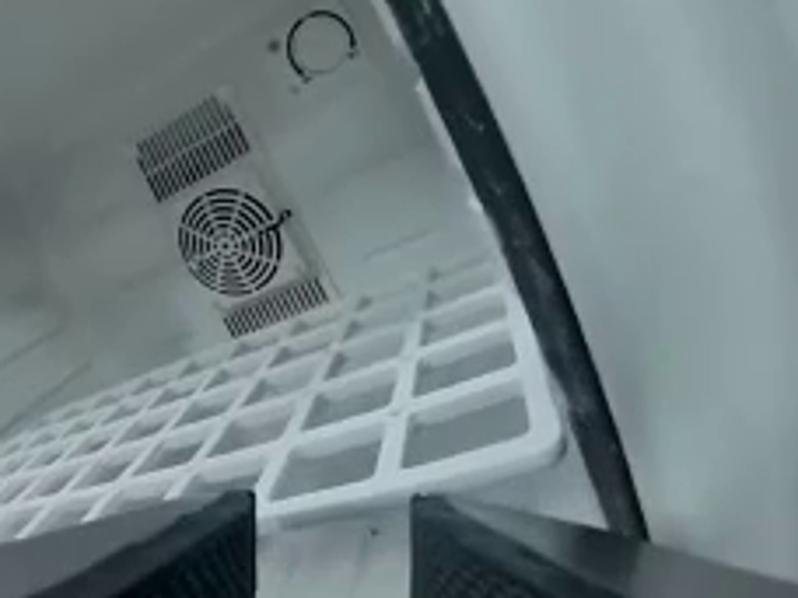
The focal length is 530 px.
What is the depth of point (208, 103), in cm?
36.5
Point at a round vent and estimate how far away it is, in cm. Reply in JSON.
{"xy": [229, 232], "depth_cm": 38.0}
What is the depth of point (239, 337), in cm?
41.2
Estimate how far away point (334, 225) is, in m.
0.368
